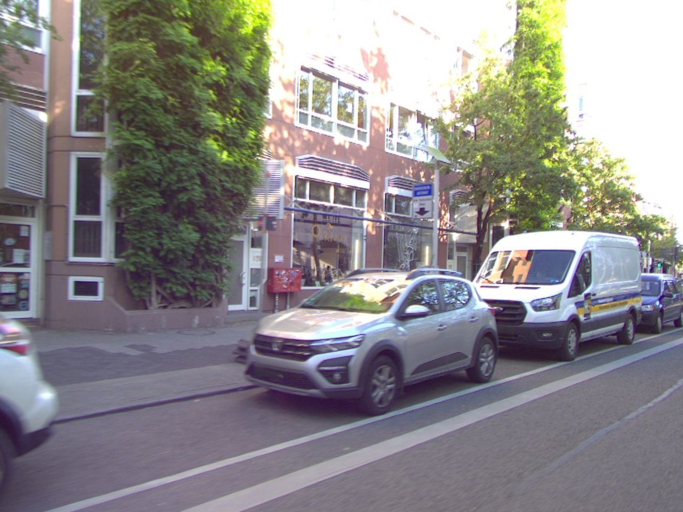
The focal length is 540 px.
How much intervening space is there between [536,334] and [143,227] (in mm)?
8105

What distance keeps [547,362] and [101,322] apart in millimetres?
8796

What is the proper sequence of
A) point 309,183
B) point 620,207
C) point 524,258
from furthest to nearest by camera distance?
point 620,207 > point 309,183 > point 524,258

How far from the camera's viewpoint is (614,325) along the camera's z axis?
12068 mm

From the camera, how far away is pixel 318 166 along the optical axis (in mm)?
18784

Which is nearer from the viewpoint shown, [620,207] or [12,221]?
[12,221]

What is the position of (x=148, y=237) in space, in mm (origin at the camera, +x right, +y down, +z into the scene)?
(-4109, -384, 11089)

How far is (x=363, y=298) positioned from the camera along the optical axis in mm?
6707

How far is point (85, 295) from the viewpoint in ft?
43.6

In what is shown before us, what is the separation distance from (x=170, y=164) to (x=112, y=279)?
8.94 feet

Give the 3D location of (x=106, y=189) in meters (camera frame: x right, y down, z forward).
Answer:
(-5.08, -1.40, 11.13)

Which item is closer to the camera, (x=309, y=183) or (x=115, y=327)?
(x=115, y=327)

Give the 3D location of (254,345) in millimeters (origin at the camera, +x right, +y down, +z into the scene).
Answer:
(-1016, 998, 6171)

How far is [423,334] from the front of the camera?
6587 millimetres

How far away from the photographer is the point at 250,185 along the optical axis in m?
13.6

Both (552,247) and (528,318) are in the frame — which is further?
(552,247)

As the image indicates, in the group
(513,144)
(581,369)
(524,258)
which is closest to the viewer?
(581,369)

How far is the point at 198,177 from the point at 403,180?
472 inches

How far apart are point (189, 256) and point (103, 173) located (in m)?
2.55

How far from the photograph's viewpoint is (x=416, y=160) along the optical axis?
910 inches

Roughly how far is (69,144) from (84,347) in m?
4.75

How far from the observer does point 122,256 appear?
1130 centimetres

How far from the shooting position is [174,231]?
11549 millimetres
